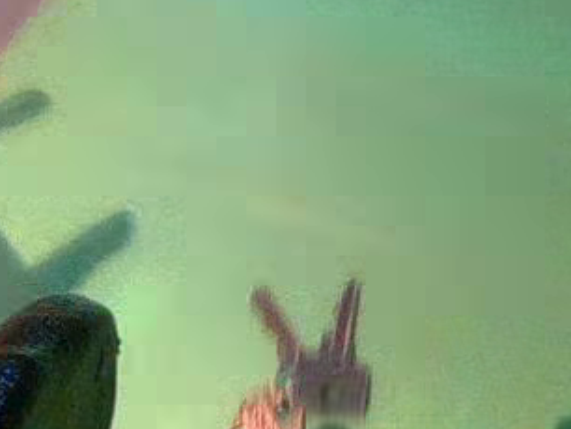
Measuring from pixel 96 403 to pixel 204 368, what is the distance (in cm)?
12.4

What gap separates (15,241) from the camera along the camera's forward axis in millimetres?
240

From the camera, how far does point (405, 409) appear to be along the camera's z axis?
0.672 ft

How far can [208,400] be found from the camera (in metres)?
0.21

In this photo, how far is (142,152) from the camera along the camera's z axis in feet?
0.85

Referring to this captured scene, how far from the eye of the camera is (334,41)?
289 millimetres

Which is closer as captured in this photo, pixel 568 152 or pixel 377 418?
pixel 377 418

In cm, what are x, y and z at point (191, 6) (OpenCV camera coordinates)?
(-3.6, -8.0, 30.1)

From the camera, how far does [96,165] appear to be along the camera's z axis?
0.26 m

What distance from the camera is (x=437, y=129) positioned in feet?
0.86

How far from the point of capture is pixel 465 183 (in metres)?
0.25

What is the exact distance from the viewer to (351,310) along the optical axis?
0.22m

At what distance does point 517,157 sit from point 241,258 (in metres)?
0.10

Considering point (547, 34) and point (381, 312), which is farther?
point (547, 34)

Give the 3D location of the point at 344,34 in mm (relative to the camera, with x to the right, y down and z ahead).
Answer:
(22, -67, 291)

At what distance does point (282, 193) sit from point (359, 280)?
1.60 inches

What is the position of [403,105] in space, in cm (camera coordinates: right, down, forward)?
(4.2, -3.8, 27.0)

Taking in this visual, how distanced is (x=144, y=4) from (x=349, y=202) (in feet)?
0.40

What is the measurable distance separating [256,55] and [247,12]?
0.02 m
